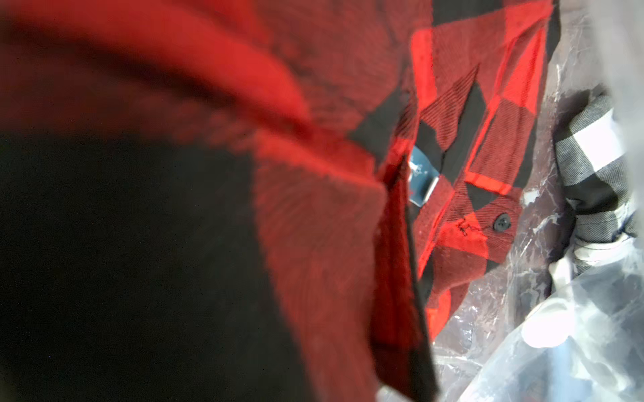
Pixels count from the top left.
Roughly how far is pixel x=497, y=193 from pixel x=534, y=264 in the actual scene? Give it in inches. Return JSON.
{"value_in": 6.5}

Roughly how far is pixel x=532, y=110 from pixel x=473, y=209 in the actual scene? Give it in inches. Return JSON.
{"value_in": 2.4}

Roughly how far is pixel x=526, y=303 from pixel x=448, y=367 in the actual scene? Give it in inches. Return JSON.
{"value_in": 4.4}

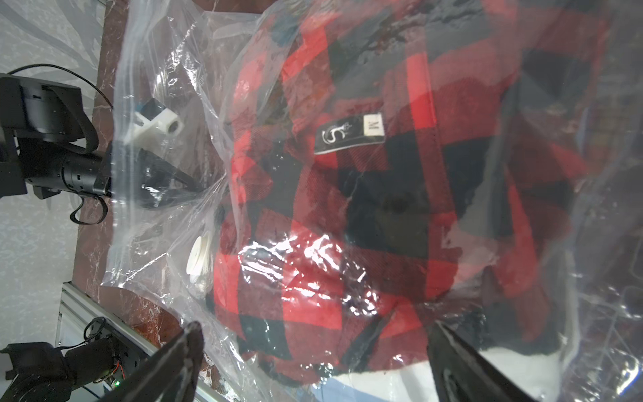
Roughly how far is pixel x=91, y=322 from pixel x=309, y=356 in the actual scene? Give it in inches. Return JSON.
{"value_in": 23.9}

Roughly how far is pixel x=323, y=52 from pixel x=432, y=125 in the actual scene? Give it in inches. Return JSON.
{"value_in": 3.3}

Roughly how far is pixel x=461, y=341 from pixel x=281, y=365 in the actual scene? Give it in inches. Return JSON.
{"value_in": 5.0}

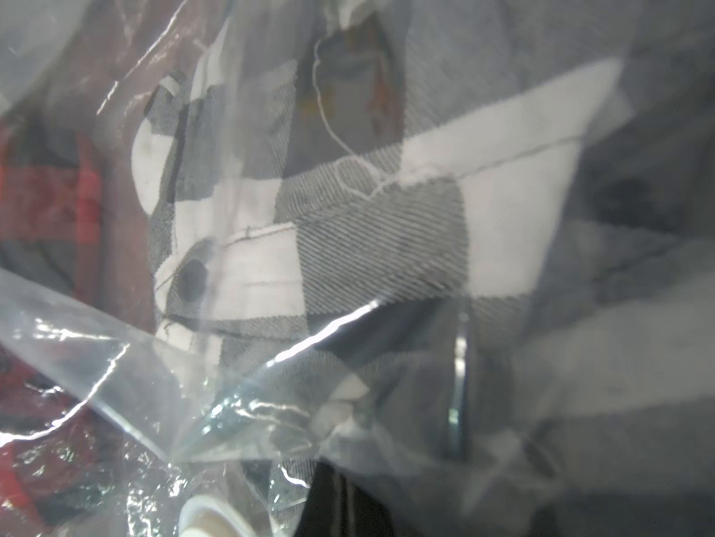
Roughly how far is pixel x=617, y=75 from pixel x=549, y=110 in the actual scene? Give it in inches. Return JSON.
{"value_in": 0.6}

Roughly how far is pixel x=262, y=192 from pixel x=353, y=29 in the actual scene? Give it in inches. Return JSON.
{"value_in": 2.0}

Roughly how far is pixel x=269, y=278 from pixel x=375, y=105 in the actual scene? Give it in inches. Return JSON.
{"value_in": 2.3}

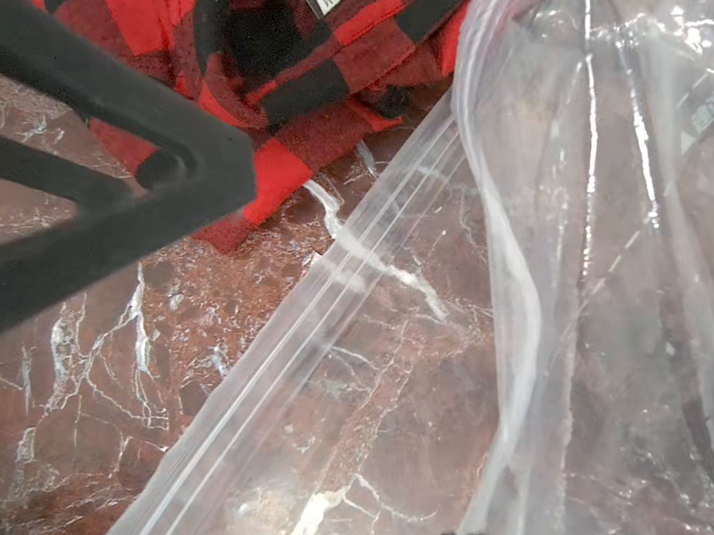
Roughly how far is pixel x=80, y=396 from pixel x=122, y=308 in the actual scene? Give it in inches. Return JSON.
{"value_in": 1.8}

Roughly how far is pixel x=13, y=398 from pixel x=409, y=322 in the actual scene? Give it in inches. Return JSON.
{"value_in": 8.5}

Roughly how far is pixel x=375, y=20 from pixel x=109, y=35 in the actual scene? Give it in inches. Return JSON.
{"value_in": 5.4}

